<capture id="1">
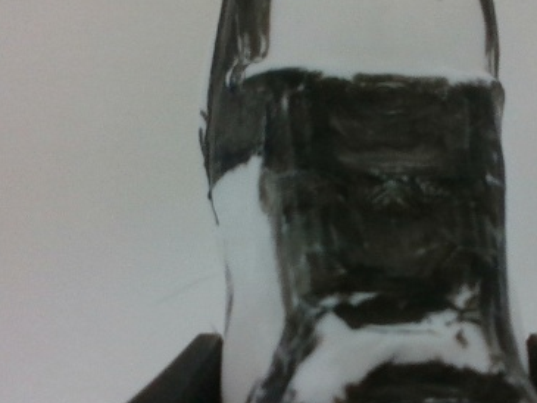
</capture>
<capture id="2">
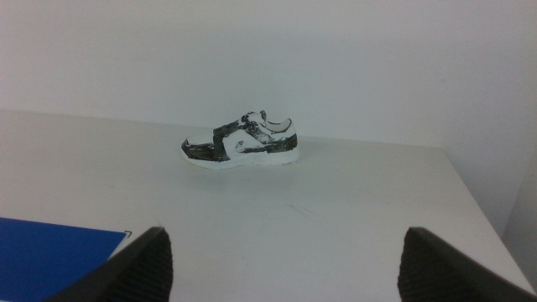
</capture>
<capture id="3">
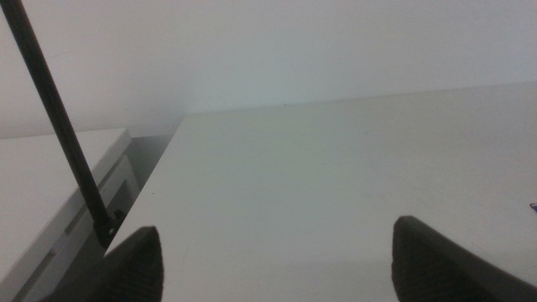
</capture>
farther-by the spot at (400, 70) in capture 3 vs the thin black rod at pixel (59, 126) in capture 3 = 17.3 centimetres
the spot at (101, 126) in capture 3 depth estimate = 66.9 centimetres
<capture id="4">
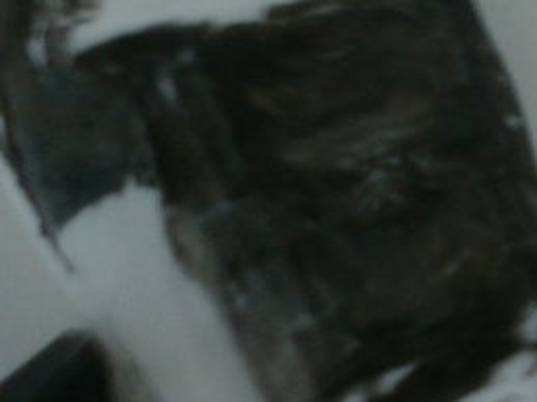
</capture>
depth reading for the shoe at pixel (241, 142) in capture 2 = 52.5 centimetres
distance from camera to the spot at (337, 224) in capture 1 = 8.6 centimetres
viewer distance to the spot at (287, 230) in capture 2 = 40.2 centimetres
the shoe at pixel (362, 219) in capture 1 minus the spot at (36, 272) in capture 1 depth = -13.2 centimetres
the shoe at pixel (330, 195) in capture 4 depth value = 7.7 centimetres
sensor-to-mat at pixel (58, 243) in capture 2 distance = 37.3 centimetres
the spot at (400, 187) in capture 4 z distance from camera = 7.8 centimetres
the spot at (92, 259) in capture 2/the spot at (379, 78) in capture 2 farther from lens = the spot at (379, 78) in capture 2
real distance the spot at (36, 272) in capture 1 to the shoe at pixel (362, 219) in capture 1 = 15.8 centimetres
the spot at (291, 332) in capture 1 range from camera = 8.1 centimetres
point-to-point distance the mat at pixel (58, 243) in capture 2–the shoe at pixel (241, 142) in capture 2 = 25.1 centimetres
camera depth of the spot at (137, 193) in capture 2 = 46.6 centimetres
